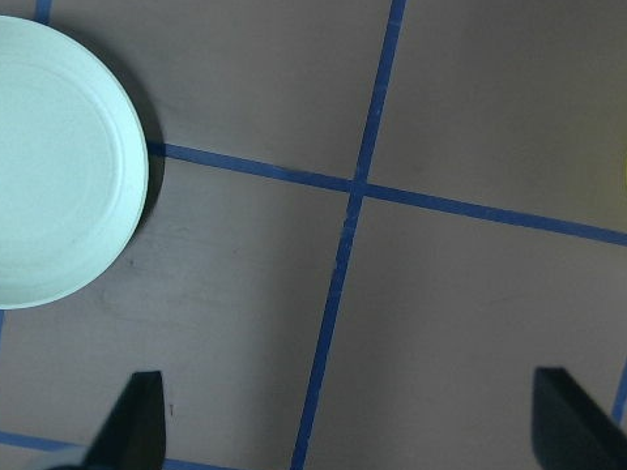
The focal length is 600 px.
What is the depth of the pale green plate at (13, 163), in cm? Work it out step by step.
Physical size ≈ 19.8 cm
Edge pixels: (11, 17), (11, 307)
Size in the image = 307 − 17 = 290 px
Distance from the camera = focal length × physical size / size in the image = 600 × 19.8 / 290 = 41.0 cm
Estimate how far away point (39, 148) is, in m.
0.430
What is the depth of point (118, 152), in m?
0.431
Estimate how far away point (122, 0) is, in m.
0.425
